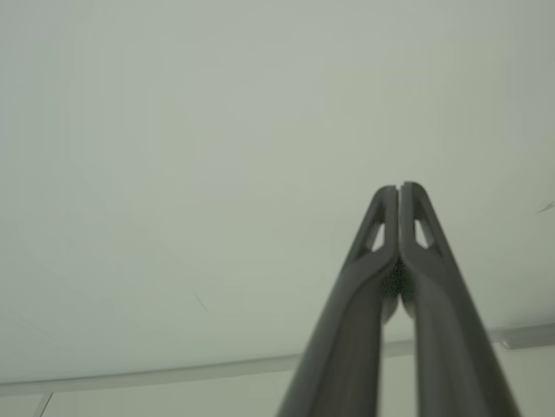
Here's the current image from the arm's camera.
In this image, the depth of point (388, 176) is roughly 62 cm.
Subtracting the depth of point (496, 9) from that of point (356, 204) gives 21 cm.
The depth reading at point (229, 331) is 90 cm.
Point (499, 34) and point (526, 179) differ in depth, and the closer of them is point (499, 34).
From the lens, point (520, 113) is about 53 cm away.
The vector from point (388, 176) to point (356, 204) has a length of 7 cm.
